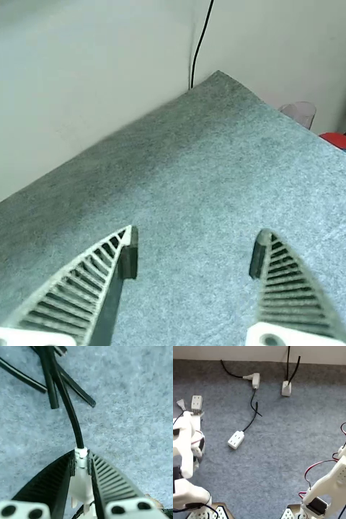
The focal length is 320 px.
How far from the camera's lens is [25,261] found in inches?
15.03

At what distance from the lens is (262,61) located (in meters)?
0.619

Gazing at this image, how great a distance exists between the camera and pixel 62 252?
0.384 metres

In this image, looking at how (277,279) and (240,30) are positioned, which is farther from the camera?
(240,30)

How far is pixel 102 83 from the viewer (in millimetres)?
423

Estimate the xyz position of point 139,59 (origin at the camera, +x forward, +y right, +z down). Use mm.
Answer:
(438, -44, -153)

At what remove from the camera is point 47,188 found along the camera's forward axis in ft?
1.431

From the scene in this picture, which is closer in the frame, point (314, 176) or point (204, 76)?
point (314, 176)

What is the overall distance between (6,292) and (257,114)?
0.395 metres

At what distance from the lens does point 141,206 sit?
40.9 centimetres

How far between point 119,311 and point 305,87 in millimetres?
694

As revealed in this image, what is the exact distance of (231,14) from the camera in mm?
494

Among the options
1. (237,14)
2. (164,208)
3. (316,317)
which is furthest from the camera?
(237,14)

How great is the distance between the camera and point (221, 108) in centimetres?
48.7

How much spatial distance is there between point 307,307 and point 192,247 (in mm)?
293

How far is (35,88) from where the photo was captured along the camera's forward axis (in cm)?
36.9

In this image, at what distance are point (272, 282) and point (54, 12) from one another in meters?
0.344

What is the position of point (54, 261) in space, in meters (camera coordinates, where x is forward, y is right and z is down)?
(0.379, -0.140, 0.104)

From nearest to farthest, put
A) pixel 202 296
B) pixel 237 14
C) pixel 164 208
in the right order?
pixel 202 296 < pixel 164 208 < pixel 237 14

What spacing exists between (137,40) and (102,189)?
19.8 centimetres

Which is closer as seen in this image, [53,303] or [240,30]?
[53,303]

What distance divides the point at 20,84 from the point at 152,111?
0.646 feet

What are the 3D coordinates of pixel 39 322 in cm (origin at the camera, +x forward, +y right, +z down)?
(8.1, -3.4, 3.7)
